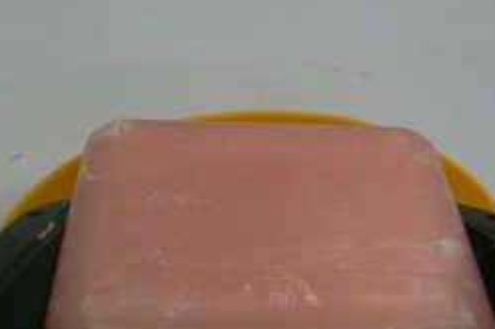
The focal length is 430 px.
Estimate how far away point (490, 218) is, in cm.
8.4
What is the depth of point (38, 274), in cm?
7.3
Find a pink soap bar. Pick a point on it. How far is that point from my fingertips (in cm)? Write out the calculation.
Where the fingertips would meet: at (250, 228), depth ≈ 11.4 cm
Pink soap bar: at (268, 266), depth ≈ 7.2 cm
Ahead = object depth - fingertip depth = 7.2 - 11.4 = -4.2 cm
Right of the fingertips ≈ 0.0 cm
Down from the fingertips ≈ 0.4 cm
Straight-line distance = √(ahead² + right² + down²) = √((-4.2)² + 0.0² + 0.4²) = 4.2 cm
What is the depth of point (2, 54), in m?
0.198
